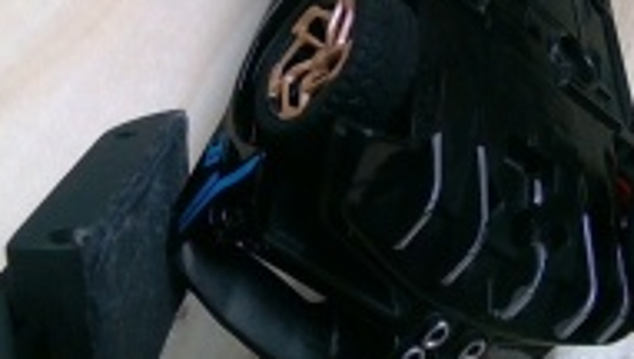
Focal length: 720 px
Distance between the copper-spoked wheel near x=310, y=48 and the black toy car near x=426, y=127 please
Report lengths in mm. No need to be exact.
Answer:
I get 16 mm.
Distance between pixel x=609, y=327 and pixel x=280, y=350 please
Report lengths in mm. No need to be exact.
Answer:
I get 41 mm.
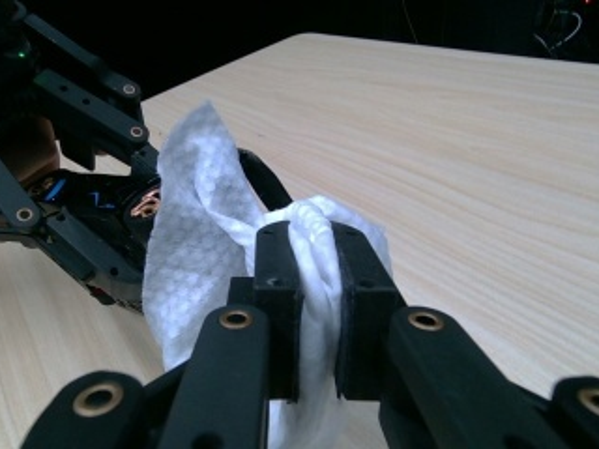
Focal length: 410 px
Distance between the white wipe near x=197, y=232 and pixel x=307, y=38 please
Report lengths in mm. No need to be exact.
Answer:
I get 583 mm.
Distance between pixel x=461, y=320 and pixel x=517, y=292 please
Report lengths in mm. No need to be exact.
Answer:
I get 34 mm.
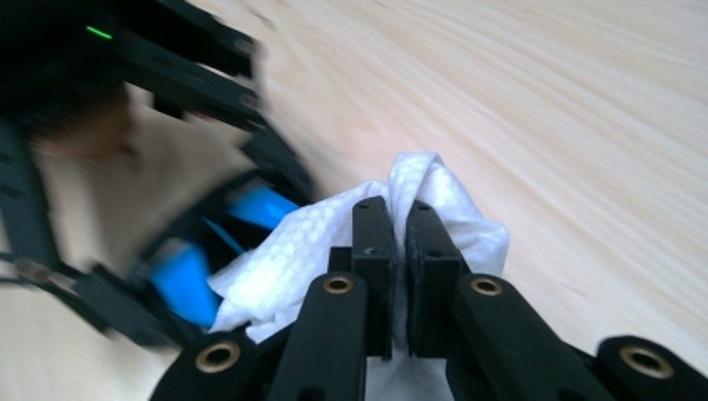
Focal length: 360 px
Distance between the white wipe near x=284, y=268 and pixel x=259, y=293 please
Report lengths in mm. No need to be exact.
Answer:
I get 9 mm.
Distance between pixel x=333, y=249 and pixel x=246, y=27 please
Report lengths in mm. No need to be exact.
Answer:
I get 257 mm.
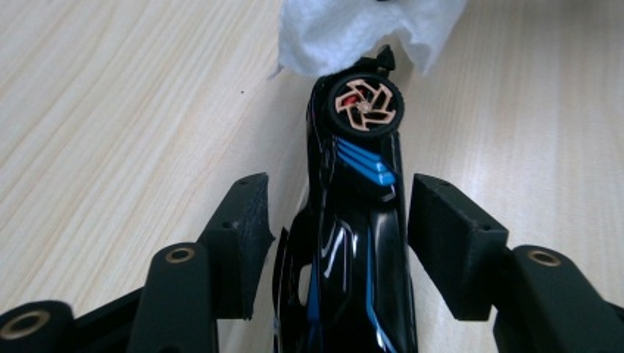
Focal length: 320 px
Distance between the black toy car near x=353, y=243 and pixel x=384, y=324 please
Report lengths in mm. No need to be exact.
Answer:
I get 17 mm.
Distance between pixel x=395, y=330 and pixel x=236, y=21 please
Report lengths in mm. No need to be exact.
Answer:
I get 193 mm.
